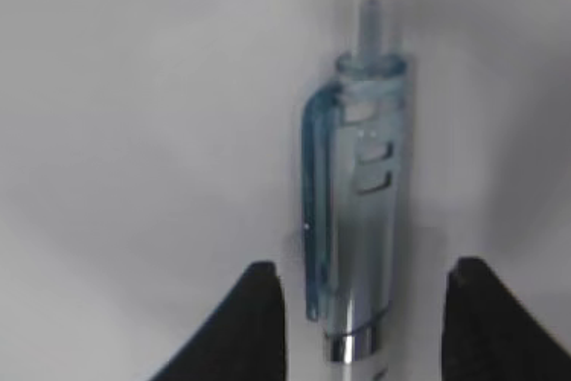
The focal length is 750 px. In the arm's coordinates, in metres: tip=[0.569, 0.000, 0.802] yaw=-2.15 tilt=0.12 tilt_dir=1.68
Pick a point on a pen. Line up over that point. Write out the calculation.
Pen: at (361, 291)
Going straight down, the gripper lands at: (360, 278)
Offset right in the image ≈ 0.001 m
Offset up in the image ≈ -0.003 m
Image right, in the arm's axes = (cos(yaw), sin(yaw)) = (cos(-2.15), sin(-2.15)) = (-0.547, -0.837)
Image up, in the arm's axes = (-sin(yaw), cos(yaw)) = (0.837, -0.547)
Move = offset right × image right + offset up × image up = 0.001 × (-0.547, -0.837) + (-0.003) × (0.837, -0.547) = (-0.003, 0.001) m
Goal = tip + move = (0.569, 0.000) + (-0.003, 0.001) = (0.566, 0.001) m
Distance to move = √((-0.003)² + 0.001²) = 0.003 m
Lined up before the move (within 0.02 m)? 0.003 < 0.02, so yes
